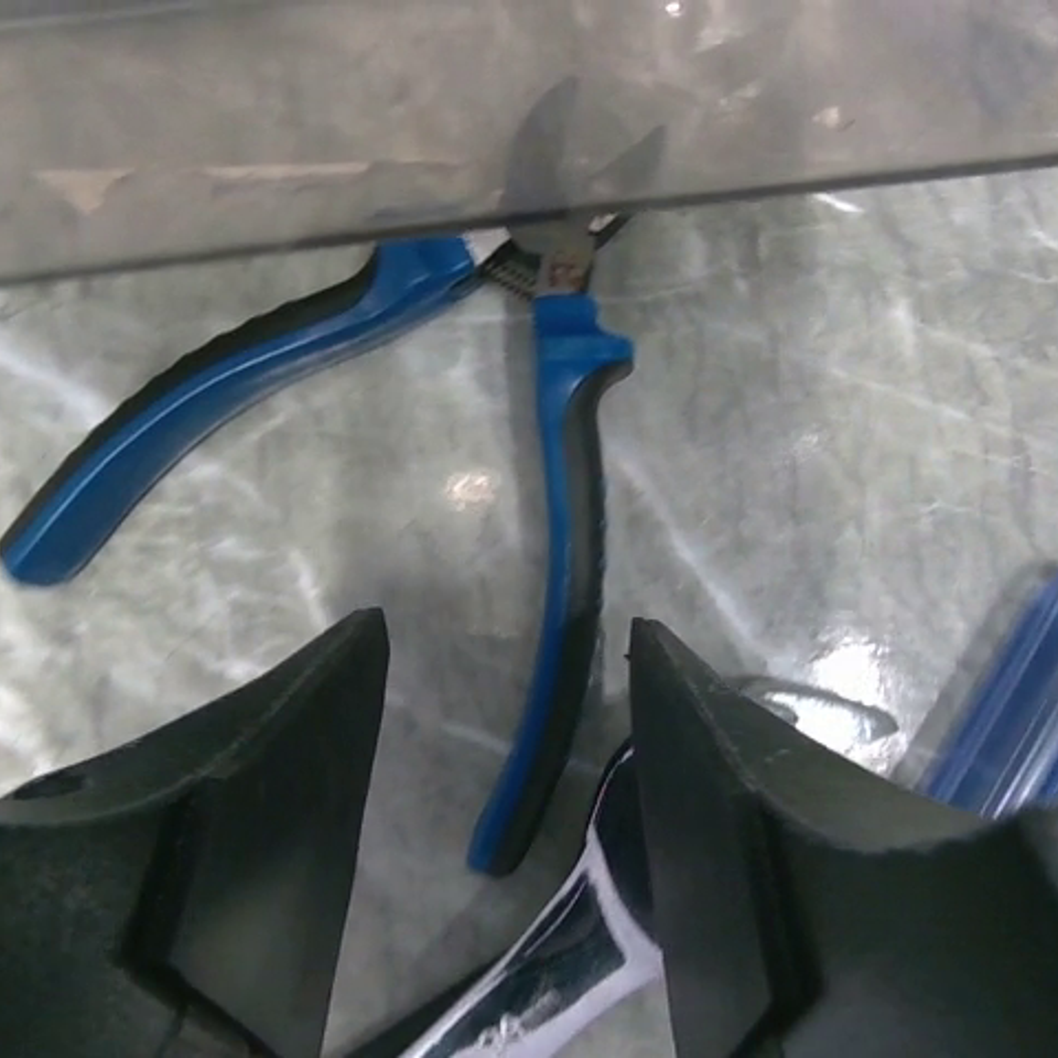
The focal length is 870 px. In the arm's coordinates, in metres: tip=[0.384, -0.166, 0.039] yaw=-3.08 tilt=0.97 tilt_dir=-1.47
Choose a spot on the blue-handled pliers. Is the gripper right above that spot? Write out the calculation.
Blue-handled pliers: at (408, 281)
Spot straight below the gripper: (520, 632)
Gap right in the image ≈ -0.020 m
Gap up in the image ≈ 0.066 m
Image right, in the arm's axes = (cos(yaw), sin(yaw)) = (cos(-3.08), sin(-3.08)) = (-0.998, -0.062)
Image up, in the arm's axes = (-sin(yaw), cos(yaw)) = (0.062, -0.998)
Move = gap right × image right + gap up × image up = -0.020 × (-0.998, -0.062) + 0.066 × (0.062, -0.998) = (0.024, -0.065) m
New position = tip + move = (0.384, -0.166) + (0.024, -0.065) = (0.408, -0.231) m
Length of the move = √(0.024² + (-0.065)²) = 0.069 m
Lined up (within 0.02 m)? 0.069 ≥ 0.02, so no
